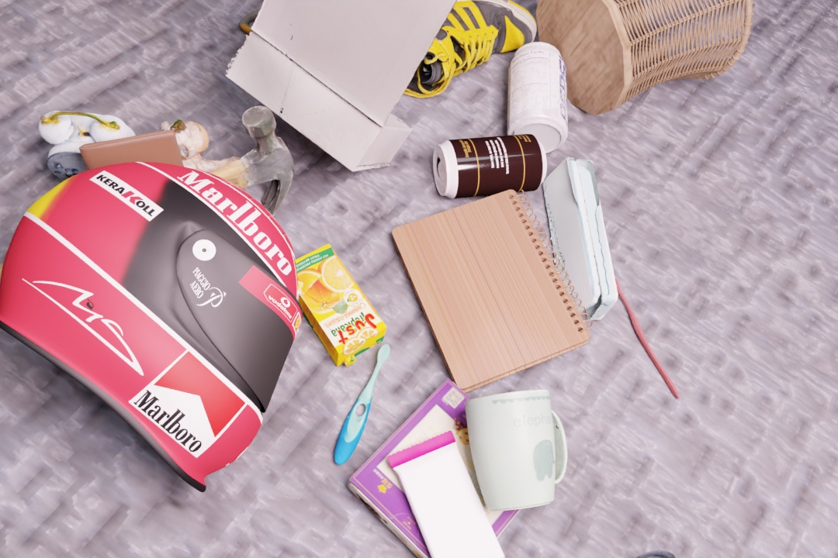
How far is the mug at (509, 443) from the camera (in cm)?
68.6
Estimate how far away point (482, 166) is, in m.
0.842
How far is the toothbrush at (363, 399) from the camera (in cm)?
74.0
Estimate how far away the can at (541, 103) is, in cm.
94.0
